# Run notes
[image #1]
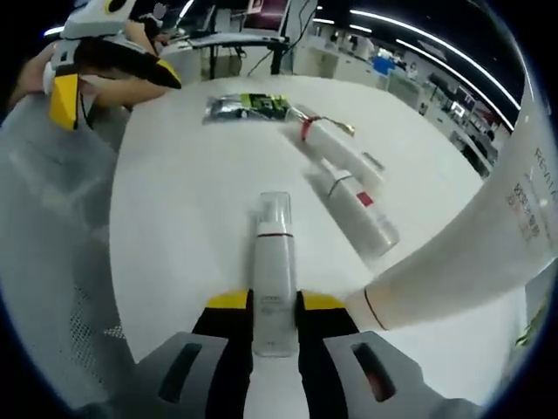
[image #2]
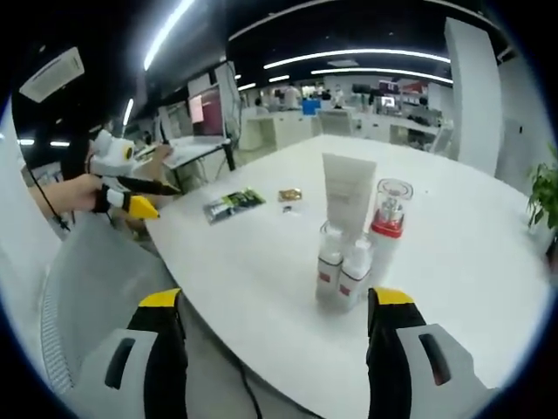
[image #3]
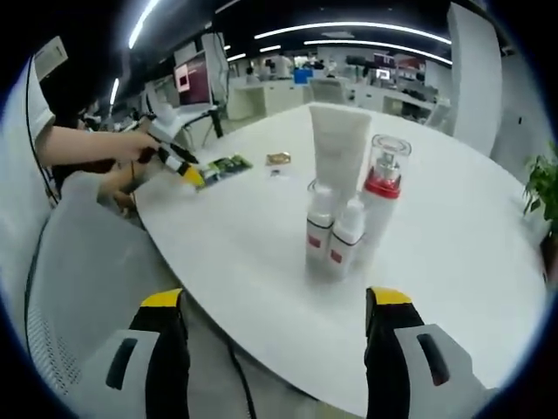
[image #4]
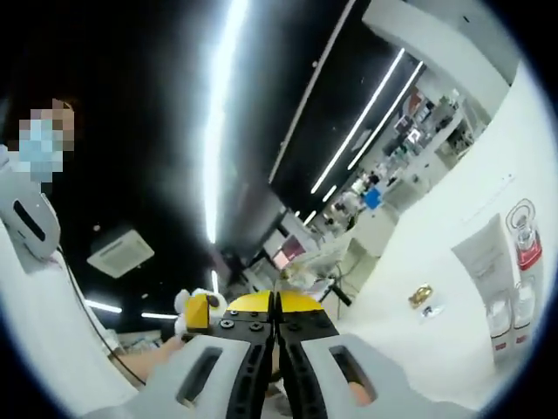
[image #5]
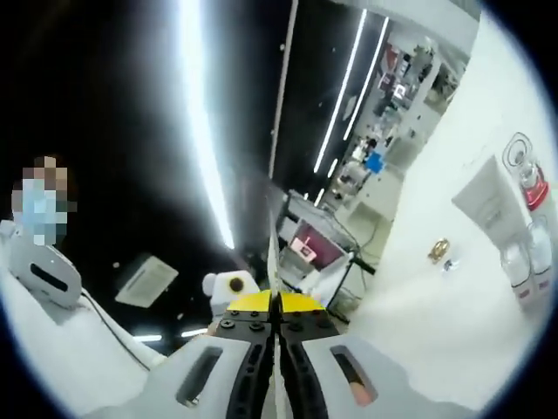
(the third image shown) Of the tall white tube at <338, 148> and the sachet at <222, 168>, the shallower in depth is the tall white tube.
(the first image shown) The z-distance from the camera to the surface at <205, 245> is 14.8 cm.
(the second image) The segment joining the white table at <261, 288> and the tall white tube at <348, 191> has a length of 19.5 cm.
